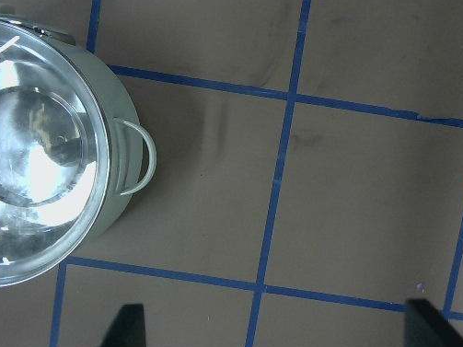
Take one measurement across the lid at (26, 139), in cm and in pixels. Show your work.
Actual size ≈ 22.3 cm
Edges: (26, 30), (26, 278)
Size in pixels = 278 − 30 = 248 px
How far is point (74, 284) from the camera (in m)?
0.528
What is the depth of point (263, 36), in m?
0.500
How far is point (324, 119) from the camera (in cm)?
51.1
